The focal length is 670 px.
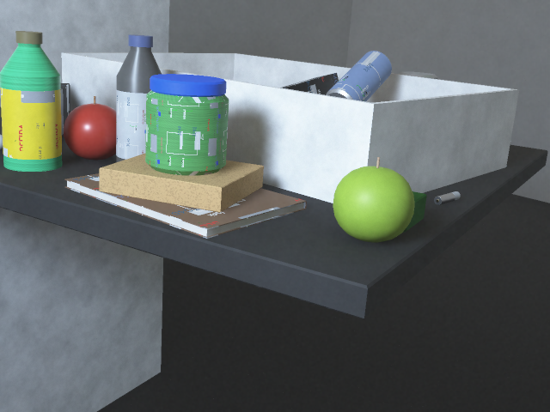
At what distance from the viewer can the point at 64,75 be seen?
108.7 centimetres

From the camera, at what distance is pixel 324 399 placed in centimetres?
179.8

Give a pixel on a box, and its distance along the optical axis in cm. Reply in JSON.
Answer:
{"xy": [182, 187], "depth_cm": 67.7}

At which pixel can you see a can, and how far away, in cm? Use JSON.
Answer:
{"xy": [363, 77], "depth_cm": 101.8}

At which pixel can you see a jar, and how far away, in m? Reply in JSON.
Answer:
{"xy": [186, 124], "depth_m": 0.678}

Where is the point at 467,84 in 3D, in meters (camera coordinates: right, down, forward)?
(0.302, -0.191, 1.051)

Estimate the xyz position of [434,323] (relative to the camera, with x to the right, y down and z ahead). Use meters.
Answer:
(0.550, 0.404, 2.304)

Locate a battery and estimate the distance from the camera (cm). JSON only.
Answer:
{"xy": [447, 197], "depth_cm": 79.8}

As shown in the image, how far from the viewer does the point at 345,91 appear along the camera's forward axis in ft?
3.245

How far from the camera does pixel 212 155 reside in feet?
2.299

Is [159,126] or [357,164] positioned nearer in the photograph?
[159,126]

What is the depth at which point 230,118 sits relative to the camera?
0.855 metres

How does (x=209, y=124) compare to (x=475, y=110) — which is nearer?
(x=209, y=124)

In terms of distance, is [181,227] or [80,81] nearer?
[181,227]

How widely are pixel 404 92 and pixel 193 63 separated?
41.7cm

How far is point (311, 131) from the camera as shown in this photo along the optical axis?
773mm

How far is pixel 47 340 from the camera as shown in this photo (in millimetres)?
1481

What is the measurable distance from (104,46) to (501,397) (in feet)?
4.594

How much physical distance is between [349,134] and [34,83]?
1.224 feet

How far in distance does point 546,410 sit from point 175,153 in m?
1.540

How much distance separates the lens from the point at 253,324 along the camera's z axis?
7.224ft
